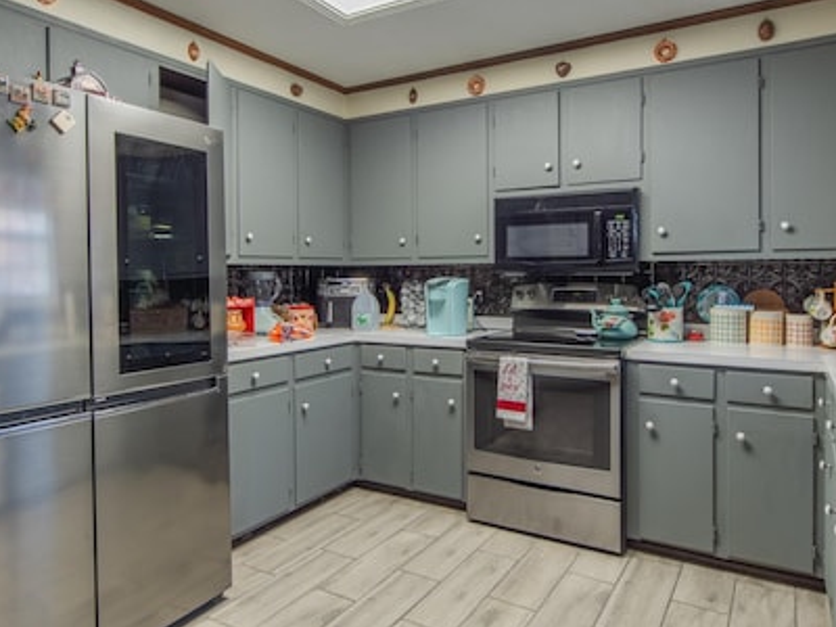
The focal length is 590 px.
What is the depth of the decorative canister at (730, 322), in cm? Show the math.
Opposite edges: (708, 324), (749, 324)
Real size: about 18.8 cm
Size in pixels = 749 - 708 = 41 px
Distance = focal length * real size / size in pixels = 590 * 18.8 / 41 = 270.5 cm
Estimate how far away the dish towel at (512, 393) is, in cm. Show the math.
Opposite edges: (515, 356), (514, 429)
Real size: about 33.9 cm
Size in pixels = sqrt((515 - 514)^2 + (429 - 356)^2) = 73 px
Distance = focal length * real size / size in pixels = 590 * 33.9 / 73 = 274.0 cm
